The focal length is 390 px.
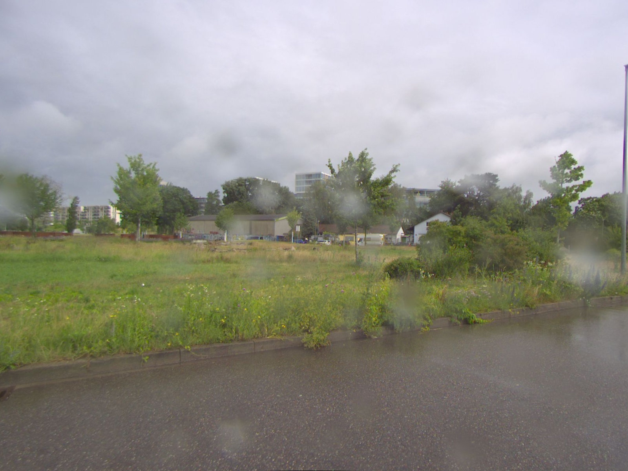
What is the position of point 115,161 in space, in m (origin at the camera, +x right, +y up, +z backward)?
(-14.08, 5.04, -27.51)

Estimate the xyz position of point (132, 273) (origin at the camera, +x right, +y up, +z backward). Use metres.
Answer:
(-5.46, -1.10, -11.60)

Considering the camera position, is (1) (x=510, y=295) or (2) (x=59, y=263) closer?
(1) (x=510, y=295)

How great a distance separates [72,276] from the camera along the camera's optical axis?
34.6ft

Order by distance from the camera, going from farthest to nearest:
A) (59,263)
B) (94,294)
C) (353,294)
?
(59,263) > (94,294) > (353,294)

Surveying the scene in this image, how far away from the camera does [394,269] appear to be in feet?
40.2

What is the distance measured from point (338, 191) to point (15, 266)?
506 inches

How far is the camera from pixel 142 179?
2973 centimetres

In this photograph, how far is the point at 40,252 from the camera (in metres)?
16.6

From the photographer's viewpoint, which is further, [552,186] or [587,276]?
[552,186]

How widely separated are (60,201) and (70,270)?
4223cm

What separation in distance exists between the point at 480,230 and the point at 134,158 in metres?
25.0

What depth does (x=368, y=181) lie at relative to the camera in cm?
1812

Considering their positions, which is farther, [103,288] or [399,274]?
[399,274]

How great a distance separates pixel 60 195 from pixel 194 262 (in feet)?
132

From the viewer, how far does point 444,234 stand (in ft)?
50.1

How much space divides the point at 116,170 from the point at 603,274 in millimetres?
30064

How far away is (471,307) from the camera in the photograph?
8.15m

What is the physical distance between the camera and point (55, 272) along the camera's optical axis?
10824mm

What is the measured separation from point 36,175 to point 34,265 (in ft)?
132

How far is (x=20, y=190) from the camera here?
43.5m

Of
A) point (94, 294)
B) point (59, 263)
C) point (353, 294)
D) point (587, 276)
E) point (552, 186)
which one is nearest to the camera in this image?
point (353, 294)

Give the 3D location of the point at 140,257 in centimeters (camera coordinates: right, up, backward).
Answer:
(-790, -94, -1754)
